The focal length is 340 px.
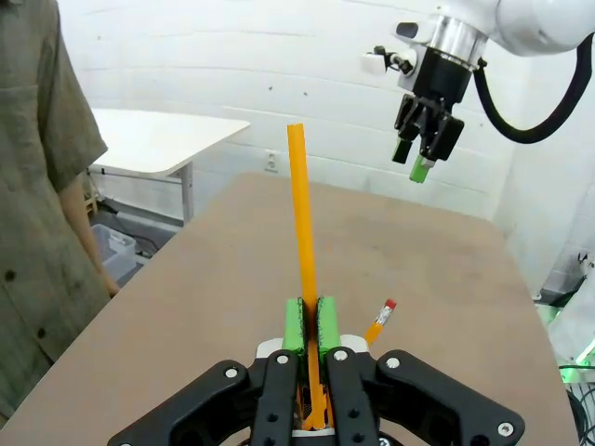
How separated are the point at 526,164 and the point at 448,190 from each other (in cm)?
41.1

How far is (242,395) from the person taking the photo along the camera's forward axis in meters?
0.09

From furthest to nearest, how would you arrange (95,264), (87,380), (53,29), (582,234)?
(582,234) → (95,264) → (53,29) → (87,380)

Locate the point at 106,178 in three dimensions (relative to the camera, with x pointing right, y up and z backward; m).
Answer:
(-1.325, 0.341, -2.068)

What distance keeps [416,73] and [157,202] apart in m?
1.96

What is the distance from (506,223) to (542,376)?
53.92 inches

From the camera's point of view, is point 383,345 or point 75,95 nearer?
point 383,345

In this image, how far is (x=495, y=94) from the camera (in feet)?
3.97

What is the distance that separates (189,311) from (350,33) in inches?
50.50

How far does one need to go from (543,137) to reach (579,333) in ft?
1.42

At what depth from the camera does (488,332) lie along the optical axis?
0.39 m

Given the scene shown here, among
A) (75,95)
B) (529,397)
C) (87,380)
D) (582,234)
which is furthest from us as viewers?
(582,234)

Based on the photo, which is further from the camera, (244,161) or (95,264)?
(244,161)

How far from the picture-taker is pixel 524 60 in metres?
1.09

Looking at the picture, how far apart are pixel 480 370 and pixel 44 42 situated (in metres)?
0.70

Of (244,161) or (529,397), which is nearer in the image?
(529,397)

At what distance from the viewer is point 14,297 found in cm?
31.4

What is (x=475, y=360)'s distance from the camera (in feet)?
1.13

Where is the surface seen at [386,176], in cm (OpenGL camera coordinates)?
(41.0, 23.9, -150.4)

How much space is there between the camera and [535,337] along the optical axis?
1.238ft

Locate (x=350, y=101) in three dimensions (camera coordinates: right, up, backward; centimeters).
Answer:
(23.1, 54.5, -137.4)

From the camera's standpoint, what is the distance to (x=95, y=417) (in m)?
0.24

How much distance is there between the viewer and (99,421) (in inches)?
9.22
